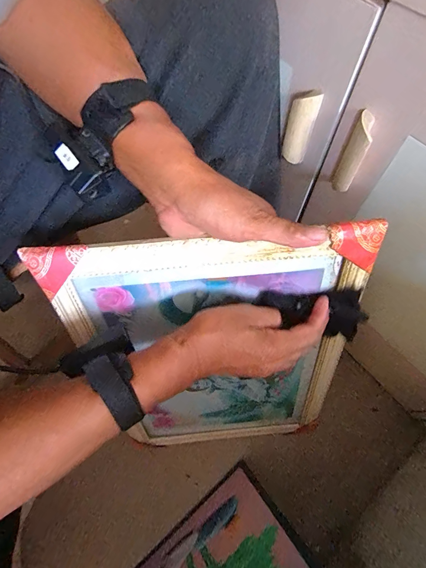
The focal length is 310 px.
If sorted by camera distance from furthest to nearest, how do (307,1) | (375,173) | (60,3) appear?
(375,173)
(307,1)
(60,3)

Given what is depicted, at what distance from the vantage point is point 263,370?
319 mm

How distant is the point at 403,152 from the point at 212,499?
0.616 meters

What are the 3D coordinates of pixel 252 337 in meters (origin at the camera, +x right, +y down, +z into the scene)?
(0.039, 0.052, 0.307)

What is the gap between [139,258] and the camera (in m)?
0.311

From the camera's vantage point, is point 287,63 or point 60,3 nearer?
point 60,3

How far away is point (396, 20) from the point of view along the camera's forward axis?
0.243 m

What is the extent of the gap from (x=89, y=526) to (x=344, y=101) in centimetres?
70.0

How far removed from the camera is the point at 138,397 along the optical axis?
0.888 ft

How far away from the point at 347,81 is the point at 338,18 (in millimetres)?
51

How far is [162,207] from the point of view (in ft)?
0.919

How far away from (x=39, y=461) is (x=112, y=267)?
0.569 ft

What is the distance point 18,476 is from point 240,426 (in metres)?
0.454

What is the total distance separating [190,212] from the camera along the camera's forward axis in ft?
0.861

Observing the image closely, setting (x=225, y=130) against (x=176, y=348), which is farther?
(x=225, y=130)

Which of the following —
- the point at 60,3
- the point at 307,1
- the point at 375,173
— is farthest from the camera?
the point at 375,173

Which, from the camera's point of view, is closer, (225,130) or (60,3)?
(60,3)

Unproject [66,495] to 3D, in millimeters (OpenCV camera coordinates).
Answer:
(-254, 366, 540)

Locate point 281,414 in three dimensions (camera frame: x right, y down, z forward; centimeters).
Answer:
(12.8, 24.4, 58.4)

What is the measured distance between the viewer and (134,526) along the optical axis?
548 millimetres

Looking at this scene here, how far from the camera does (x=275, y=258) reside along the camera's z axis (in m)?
0.321

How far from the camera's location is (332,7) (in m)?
0.275

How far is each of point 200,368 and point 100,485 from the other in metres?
0.449
